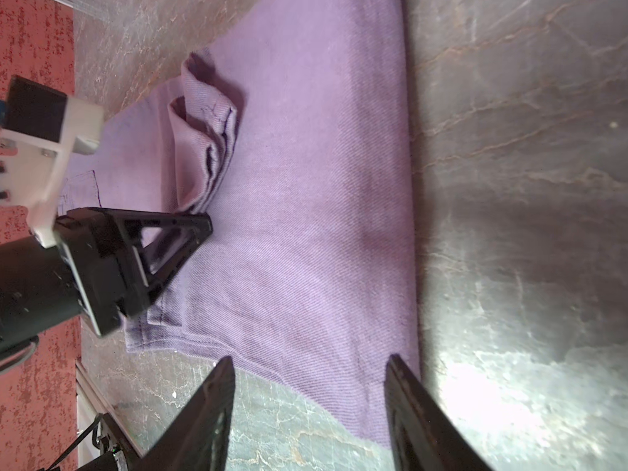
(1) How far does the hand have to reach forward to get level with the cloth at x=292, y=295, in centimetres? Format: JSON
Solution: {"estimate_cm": 7.0}
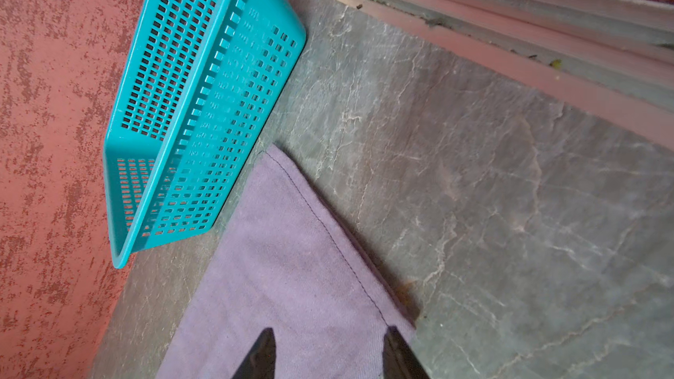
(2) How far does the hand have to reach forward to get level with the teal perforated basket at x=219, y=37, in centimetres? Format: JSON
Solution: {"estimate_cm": 18.5}
